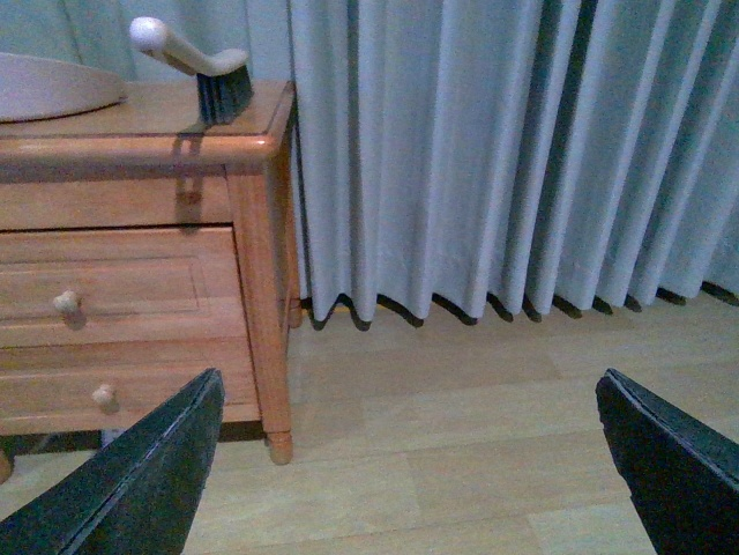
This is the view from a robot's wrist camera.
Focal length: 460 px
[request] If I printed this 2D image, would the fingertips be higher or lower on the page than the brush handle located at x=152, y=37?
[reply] lower
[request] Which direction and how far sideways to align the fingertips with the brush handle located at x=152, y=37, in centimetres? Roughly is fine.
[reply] 19 to the left
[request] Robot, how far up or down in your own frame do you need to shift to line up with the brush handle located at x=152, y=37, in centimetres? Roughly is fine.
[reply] 6 up
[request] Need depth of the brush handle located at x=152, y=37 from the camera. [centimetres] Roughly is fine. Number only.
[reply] 39
